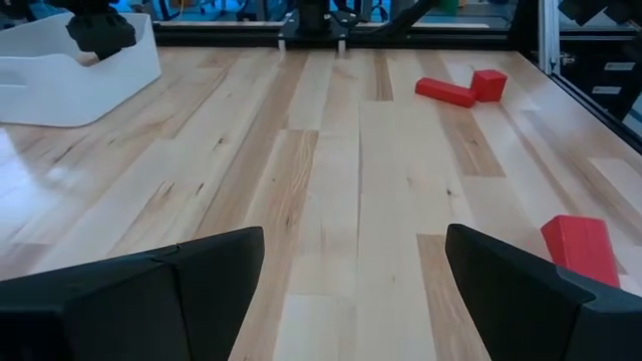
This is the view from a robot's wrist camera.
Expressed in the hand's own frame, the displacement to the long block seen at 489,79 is nineteen centimetres to the right, four centimetres up and thirty-two centimetres forward.
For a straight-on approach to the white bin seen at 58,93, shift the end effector twenty-nine centimetres to the left and three centimetres up.
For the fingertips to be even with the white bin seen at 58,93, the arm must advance twenty-six centimetres.
